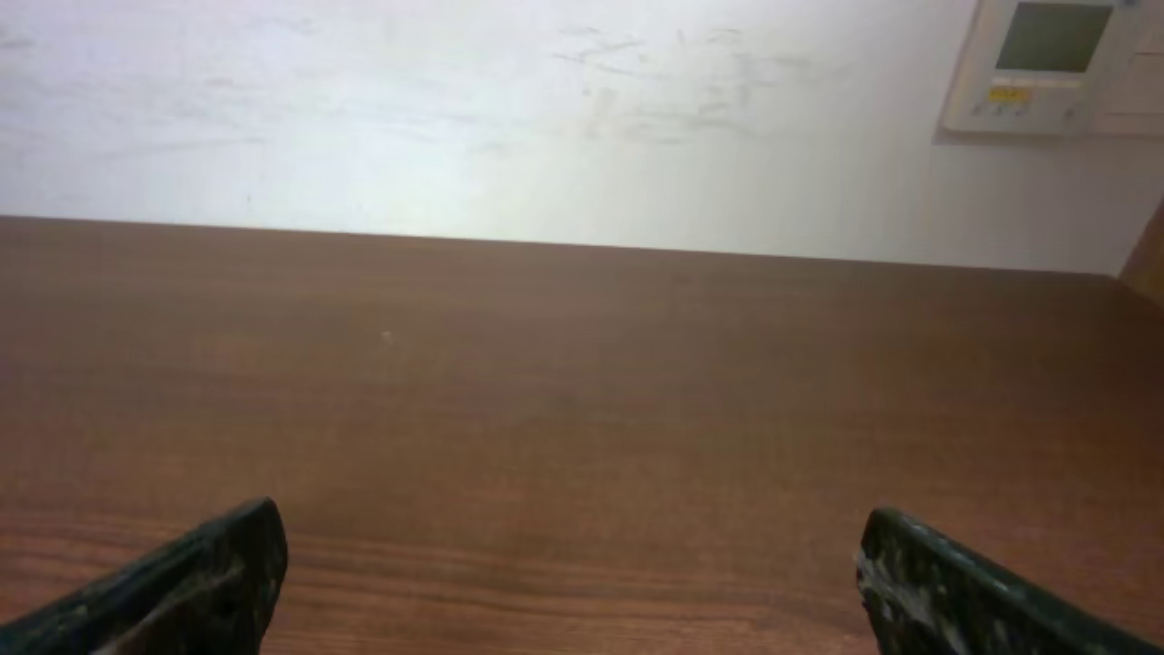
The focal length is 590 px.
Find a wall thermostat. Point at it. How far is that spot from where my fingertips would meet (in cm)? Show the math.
Where the fingertips would meet: pixel (576, 541), depth ≈ 9.5 cm
Wall thermostat: pixel (1053, 64), depth ≈ 51.6 cm
Ahead = object depth - fingertip depth = 51.6 - 9.5 = 42.1 cm
Right of the fingertips ≈ 42.0 cm
Down from the fingertips ≈ -26.4 cm
Total distance = √(ahead² + right² + down²) = √(42.1² + 42.0² + (-26.4)²) = 65.1 cm
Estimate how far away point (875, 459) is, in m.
0.362
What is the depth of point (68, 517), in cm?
29.6
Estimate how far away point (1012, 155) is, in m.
0.568
